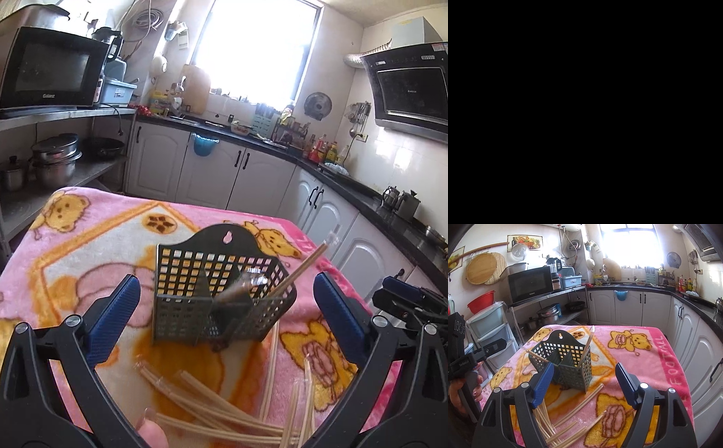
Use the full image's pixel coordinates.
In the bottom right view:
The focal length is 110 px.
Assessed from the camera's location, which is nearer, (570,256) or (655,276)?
(655,276)

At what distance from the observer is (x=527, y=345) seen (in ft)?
1.862

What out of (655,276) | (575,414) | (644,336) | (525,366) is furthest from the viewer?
(655,276)

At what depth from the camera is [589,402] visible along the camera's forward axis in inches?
9.91

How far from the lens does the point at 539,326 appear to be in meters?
1.150

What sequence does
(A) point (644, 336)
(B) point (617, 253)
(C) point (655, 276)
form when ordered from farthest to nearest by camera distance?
(B) point (617, 253), (C) point (655, 276), (A) point (644, 336)

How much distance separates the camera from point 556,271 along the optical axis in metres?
1.028

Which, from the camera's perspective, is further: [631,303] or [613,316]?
[613,316]

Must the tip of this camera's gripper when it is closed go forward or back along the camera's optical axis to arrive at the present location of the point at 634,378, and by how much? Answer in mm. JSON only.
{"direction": "back", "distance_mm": 45}

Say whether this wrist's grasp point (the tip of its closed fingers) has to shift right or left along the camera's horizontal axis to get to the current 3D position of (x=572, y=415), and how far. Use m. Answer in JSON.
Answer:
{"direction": "left", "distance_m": 0.034}

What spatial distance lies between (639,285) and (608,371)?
1.580 m

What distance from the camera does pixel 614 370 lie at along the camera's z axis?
33.9cm

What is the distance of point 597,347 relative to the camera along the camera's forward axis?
0.469 m

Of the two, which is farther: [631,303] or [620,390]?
[631,303]

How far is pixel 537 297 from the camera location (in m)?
0.887

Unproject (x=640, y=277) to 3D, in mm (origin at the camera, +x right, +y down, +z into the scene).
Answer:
(987, -1059, 1452)

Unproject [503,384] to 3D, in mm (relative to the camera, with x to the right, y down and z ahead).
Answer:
(-343, 198, 315)

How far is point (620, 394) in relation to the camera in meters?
0.254

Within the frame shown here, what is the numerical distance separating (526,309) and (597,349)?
1.112 meters

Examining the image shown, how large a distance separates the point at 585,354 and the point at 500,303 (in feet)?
2.574

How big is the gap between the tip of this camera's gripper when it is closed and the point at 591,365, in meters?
0.256

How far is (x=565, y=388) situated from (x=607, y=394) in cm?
13.1

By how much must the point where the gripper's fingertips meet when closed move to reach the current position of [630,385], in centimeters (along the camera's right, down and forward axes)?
(3.7, 0.3, -5.4)

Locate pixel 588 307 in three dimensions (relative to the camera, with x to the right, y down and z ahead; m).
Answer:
(0.067, -0.482, 1.649)

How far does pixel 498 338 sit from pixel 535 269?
2.123 ft

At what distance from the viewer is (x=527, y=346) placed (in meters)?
0.562

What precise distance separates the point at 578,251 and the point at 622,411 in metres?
2.146
